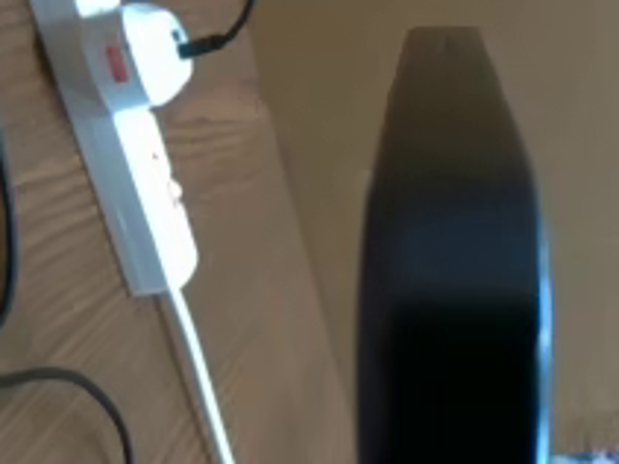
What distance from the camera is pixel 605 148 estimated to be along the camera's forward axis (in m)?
0.867

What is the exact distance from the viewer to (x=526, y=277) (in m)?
0.052

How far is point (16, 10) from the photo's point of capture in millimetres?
502

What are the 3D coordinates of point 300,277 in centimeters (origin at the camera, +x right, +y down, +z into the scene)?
(-0.5, 4.4, 90.5)

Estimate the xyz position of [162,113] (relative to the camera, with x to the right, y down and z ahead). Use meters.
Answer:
(-0.093, -0.076, 0.658)

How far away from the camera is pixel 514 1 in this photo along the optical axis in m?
0.856

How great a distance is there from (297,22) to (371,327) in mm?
873

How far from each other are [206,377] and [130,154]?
0.152m

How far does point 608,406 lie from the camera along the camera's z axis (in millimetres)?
927

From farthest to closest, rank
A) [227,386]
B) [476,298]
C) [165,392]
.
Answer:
[227,386] → [165,392] → [476,298]

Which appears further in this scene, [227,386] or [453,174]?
[227,386]

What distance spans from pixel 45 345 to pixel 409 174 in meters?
0.420

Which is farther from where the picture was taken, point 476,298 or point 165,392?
point 165,392

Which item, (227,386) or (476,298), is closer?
(476,298)

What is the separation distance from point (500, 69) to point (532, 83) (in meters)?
0.032

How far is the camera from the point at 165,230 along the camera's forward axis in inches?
21.75

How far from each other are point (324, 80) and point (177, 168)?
284mm

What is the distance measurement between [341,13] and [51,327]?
0.516 meters

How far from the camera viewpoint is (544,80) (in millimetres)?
865

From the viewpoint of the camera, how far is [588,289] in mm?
901

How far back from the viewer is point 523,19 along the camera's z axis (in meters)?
0.857

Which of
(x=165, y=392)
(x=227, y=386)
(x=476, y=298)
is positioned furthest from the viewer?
(x=227, y=386)

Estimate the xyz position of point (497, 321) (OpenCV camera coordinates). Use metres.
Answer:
(0.010, 0.005, 0.051)
